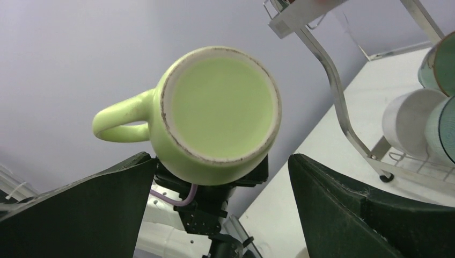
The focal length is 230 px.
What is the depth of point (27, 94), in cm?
60.5
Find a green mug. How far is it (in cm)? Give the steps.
Pixel: (209, 112)
Edges: (163, 75), (233, 180)
Size in the image = √((233 - 163)² + (180 - 75)²) = 126 px
Actual size ≈ 6.0 cm
Distance from the camera = focal length · actual size / size in the image = 230 · 6.0 / 126 = 11.0 cm
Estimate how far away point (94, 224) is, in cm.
8.3
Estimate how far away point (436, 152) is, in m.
0.304
